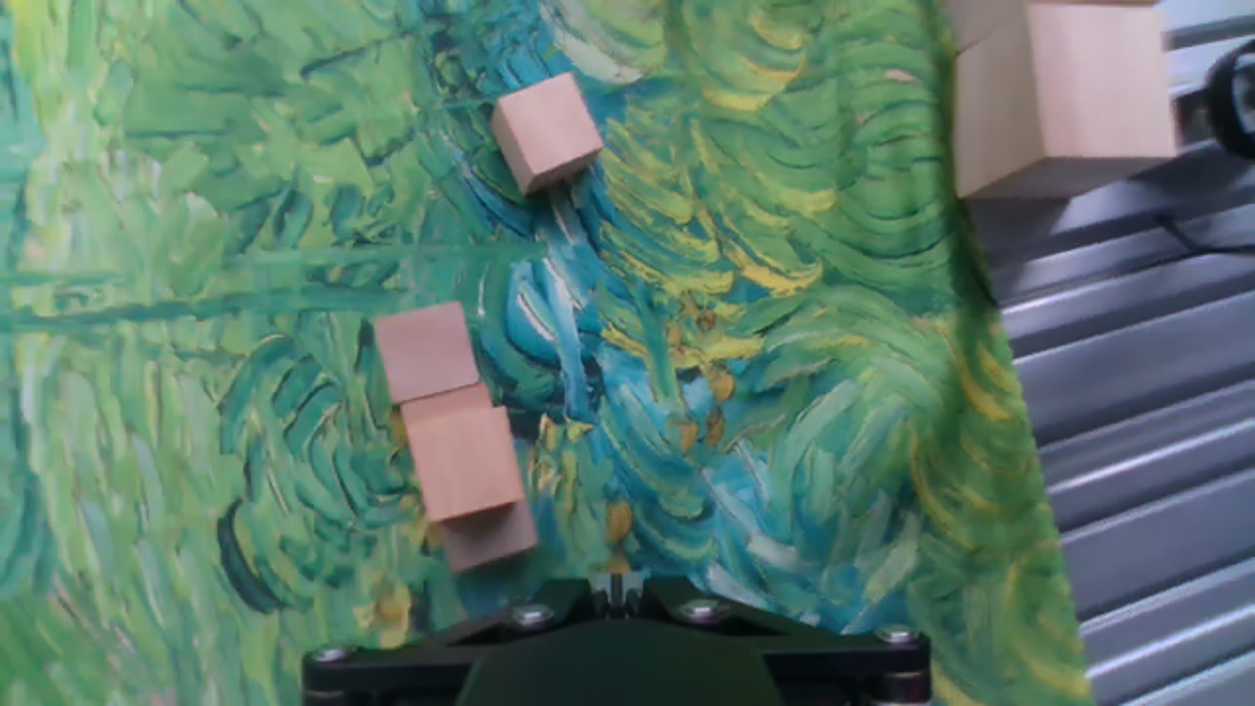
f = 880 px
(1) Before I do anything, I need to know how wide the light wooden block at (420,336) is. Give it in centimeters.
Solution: Approx. 3.0 cm.
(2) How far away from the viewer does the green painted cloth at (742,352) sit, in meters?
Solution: Approx. 0.360 m.
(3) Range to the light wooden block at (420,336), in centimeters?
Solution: Approx. 30.8 cm.
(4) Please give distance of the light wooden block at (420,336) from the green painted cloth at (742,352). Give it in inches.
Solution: Approx. 5.1 in.
